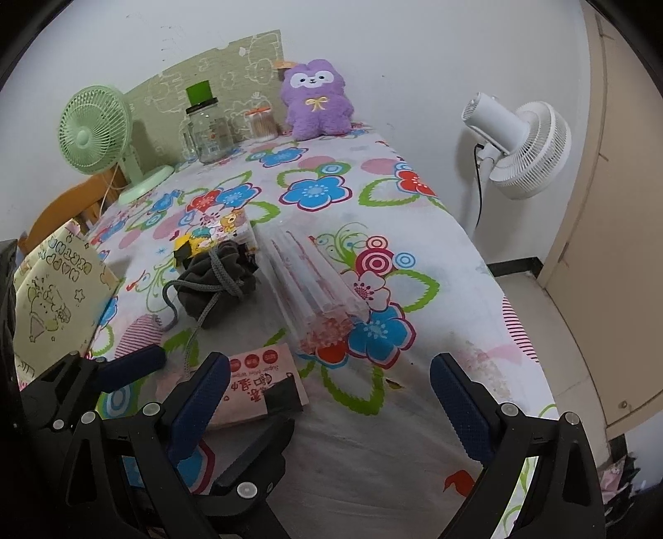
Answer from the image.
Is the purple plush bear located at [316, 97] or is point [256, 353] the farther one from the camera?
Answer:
purple plush bear located at [316, 97]
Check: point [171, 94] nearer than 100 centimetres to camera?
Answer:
Yes
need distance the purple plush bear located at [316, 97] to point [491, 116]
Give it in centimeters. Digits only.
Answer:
38.0
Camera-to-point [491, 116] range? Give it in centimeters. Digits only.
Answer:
38.4
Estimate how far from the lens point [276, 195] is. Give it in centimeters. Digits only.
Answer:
28.3
